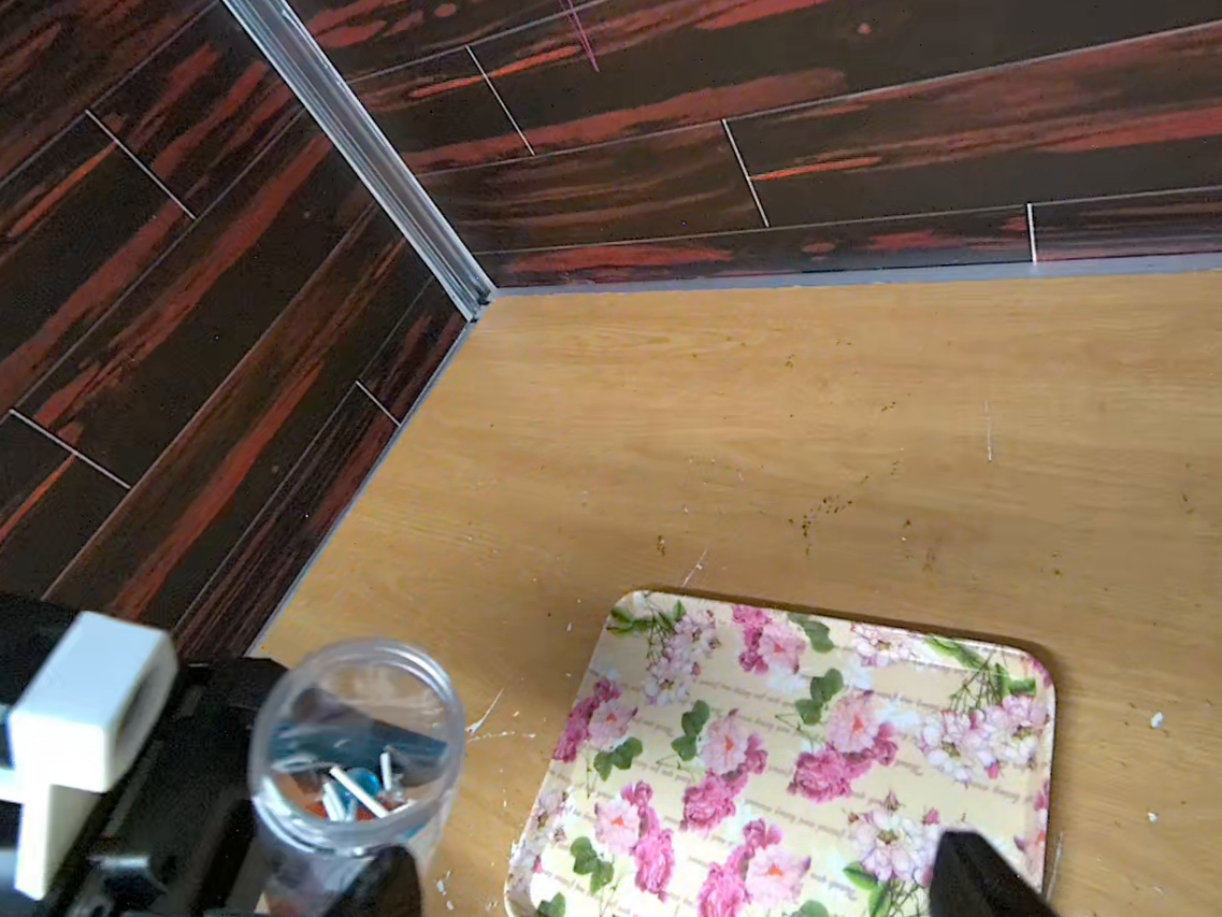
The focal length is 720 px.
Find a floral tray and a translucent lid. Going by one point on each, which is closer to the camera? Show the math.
Floral tray: at (774, 753), depth ≈ 43.2 cm
Translucent lid: at (359, 721), depth ≈ 19.5 cm
Comparison: 19.5 < 43.2
Closer: translucent lid
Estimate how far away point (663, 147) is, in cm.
64.9
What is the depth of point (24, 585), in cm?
63.4
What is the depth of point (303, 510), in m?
0.830
